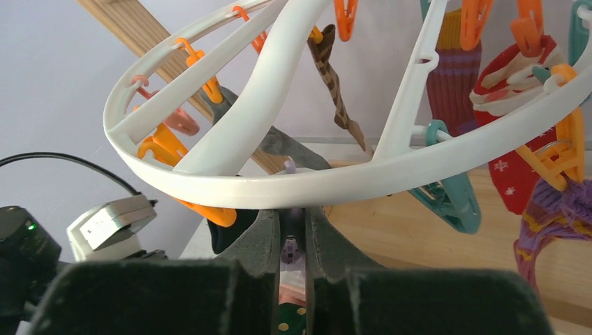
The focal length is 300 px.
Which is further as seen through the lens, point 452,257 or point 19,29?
point 19,29

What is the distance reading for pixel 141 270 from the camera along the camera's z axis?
1.33 inches

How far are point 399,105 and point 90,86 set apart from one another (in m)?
0.809

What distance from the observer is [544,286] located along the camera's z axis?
429 mm

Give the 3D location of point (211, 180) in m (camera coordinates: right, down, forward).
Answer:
(-0.035, 0.005, 0.123)

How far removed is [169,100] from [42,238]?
7.23 inches

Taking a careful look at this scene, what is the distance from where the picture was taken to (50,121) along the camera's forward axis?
0.658 meters

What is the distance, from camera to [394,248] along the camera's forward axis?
0.569 metres

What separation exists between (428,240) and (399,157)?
0.503m

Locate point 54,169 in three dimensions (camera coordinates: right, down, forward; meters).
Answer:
(-0.550, 0.005, 0.672)

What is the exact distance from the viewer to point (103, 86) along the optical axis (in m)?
0.732

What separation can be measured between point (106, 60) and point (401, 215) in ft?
2.553

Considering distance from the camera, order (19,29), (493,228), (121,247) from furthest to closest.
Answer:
(19,29) > (493,228) > (121,247)

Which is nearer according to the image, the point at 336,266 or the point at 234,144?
the point at 336,266

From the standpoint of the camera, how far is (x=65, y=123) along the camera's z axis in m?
0.681

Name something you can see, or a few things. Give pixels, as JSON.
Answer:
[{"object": "teal clip", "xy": [447, 195]}]

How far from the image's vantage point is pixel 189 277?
0.033 metres

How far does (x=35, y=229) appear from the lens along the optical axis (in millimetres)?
256
